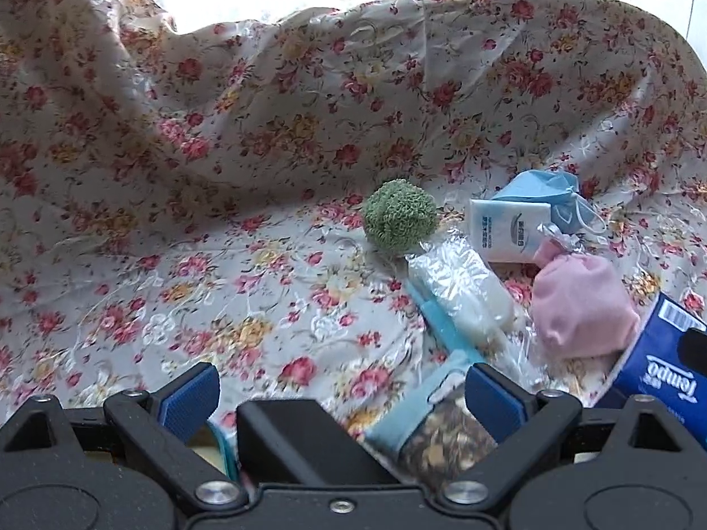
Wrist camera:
deeper of the rose-printed floral cloth and the pink cloth pouch ... rose-printed floral cloth
the green fuzzy ball width (real) (m) ... 0.06
